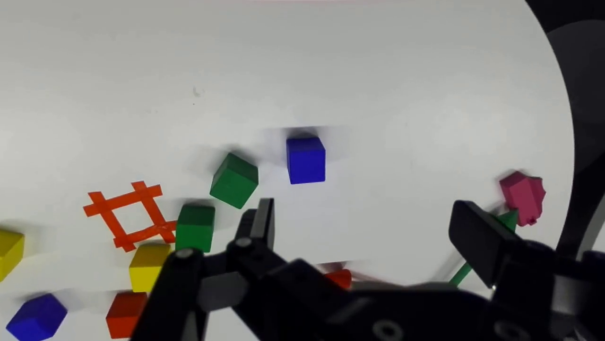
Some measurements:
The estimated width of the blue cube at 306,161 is 2.1 inches.
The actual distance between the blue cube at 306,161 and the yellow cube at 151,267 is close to 11.0 inches.
